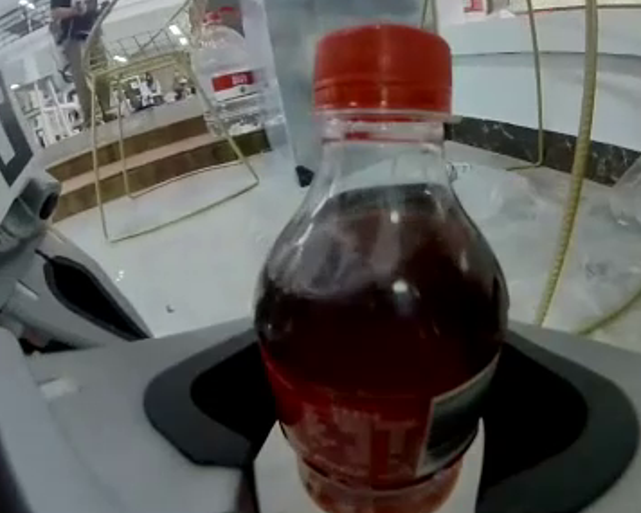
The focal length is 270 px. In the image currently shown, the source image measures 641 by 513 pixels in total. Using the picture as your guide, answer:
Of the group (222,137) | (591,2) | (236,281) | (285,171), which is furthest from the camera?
(222,137)

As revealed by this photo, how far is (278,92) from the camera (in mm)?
611

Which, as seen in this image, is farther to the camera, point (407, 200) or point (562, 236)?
point (562, 236)

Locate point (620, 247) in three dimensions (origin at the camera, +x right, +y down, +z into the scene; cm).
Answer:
(45.9, 1.8, 27.6)

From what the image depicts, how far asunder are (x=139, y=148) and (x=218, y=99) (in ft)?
1.958

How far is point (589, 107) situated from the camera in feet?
0.422

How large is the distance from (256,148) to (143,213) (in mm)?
544

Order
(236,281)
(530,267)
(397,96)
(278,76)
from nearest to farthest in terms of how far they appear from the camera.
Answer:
(397,96) < (530,267) < (236,281) < (278,76)

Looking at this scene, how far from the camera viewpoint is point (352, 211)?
0.065 meters

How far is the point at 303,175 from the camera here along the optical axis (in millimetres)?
737

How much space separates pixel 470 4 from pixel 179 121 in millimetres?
1406

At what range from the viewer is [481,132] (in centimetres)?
66.8

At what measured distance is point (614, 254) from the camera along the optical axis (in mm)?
273

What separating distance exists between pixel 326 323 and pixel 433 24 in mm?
937

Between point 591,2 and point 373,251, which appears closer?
point 373,251

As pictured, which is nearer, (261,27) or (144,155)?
(261,27)

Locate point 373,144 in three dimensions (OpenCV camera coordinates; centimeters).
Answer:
(1.2, -2.6, 6.0)

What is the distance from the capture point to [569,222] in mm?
175

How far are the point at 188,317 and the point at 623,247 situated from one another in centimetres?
69.4

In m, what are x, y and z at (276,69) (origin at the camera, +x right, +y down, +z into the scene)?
(-0.126, -0.438, 0.565)

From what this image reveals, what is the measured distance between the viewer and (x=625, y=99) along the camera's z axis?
265 mm

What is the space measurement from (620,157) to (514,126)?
0.970ft

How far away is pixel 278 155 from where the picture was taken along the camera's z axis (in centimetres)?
105.9
